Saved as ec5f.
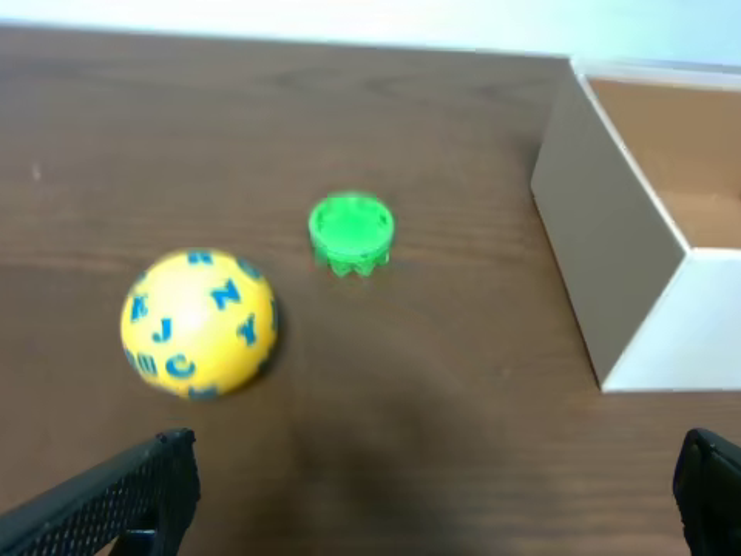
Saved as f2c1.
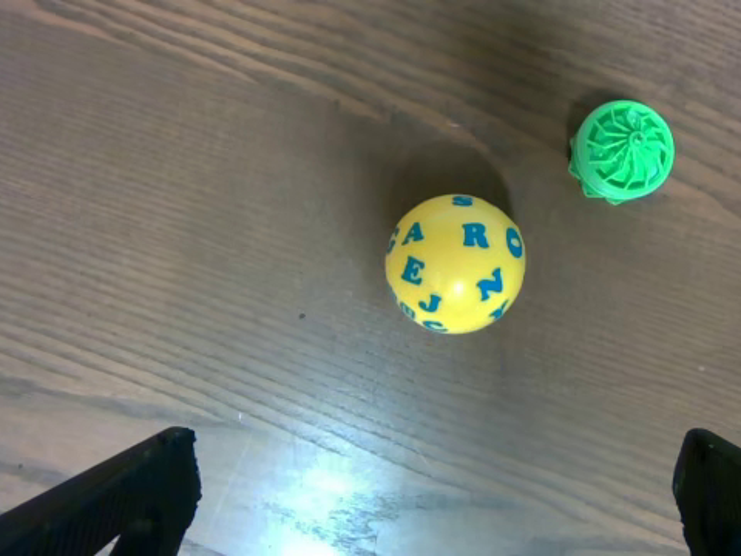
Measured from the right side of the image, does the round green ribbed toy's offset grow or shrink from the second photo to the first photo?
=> grow
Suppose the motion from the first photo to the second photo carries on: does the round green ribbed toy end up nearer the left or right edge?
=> right
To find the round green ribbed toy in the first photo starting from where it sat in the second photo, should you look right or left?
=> left
